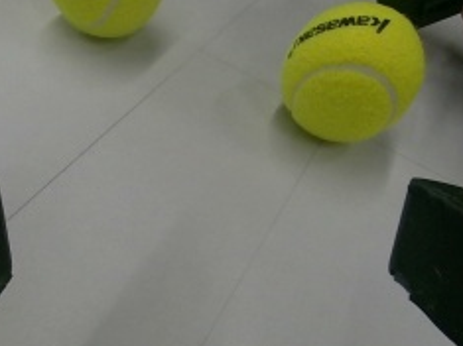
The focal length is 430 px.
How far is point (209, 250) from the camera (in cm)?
18.2
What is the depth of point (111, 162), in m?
0.200
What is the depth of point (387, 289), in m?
0.187
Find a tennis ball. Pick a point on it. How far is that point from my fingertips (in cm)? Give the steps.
Where the fingertips would meet: at (192, 215), depth ≈ 10.8 cm
Tennis ball: at (355, 63), depth ≈ 18.7 cm
Ahead = object depth - fingertip depth = 18.7 - 10.8 = 7.9 cm
Right of the fingertips ≈ 7.6 cm
Down from the fingertips ≈ -7.1 cm
Total distance = √(ahead² + right² + down²) = √(7.9² + 7.6² + (-7.1)²) = 13.1 cm
